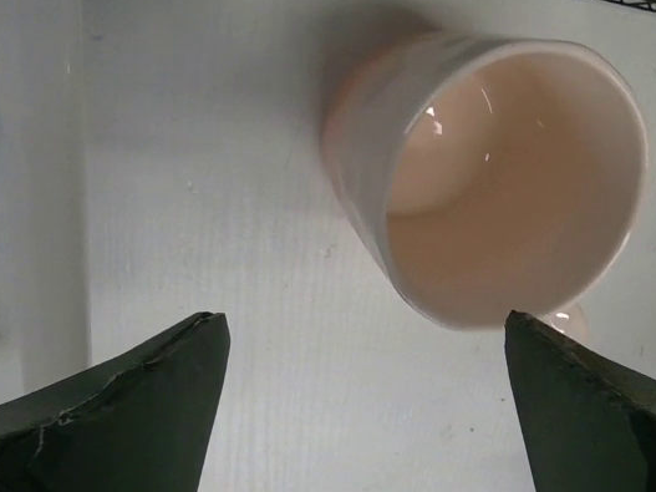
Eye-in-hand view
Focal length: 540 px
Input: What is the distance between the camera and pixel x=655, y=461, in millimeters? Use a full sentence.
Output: Seen from the camera, pixel x=655, y=461 lies at a depth of 65 mm.
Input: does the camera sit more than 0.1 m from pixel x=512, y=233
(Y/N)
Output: Y
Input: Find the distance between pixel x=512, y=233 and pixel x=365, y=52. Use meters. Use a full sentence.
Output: Taking depth into account, pixel x=512, y=233 and pixel x=365, y=52 are 0.094 m apart.
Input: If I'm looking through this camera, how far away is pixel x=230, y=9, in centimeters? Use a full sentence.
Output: The range from the camera to pixel x=230, y=9 is 20.3 cm.
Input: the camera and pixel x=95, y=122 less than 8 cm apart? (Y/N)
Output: N
